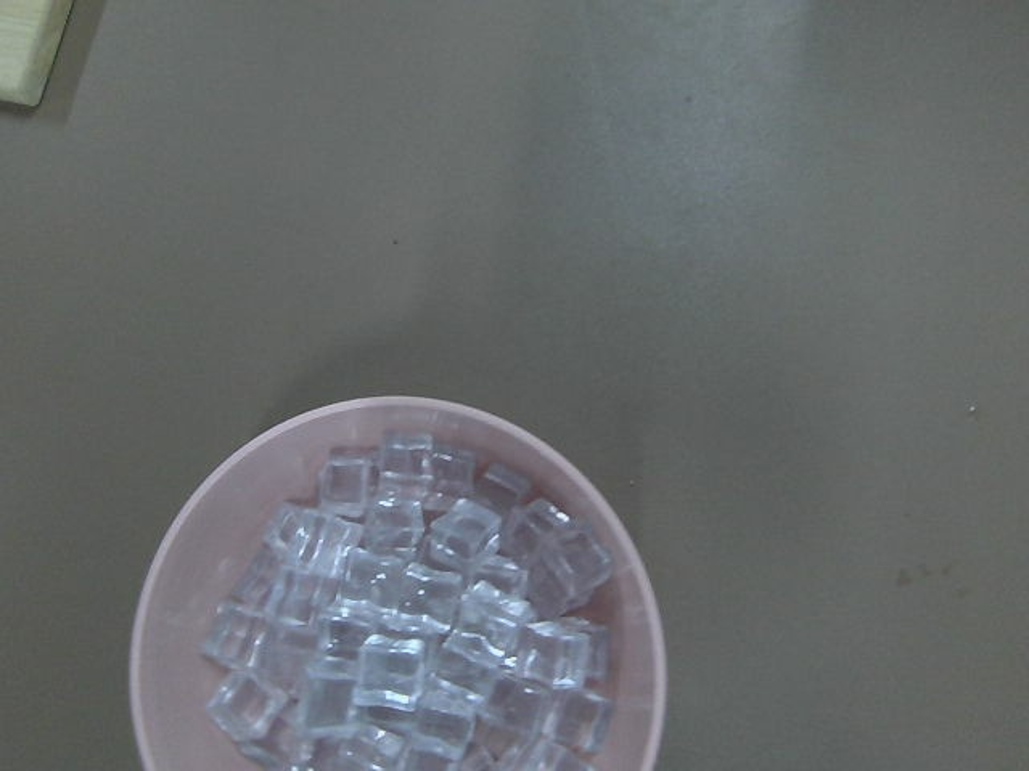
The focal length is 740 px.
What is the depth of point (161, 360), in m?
0.400
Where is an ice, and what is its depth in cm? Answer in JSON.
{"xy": [245, 705], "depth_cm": 31.1}
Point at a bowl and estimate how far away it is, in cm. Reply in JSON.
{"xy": [213, 538], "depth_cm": 30.8}
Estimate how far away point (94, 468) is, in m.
0.395
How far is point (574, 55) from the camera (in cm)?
40.5
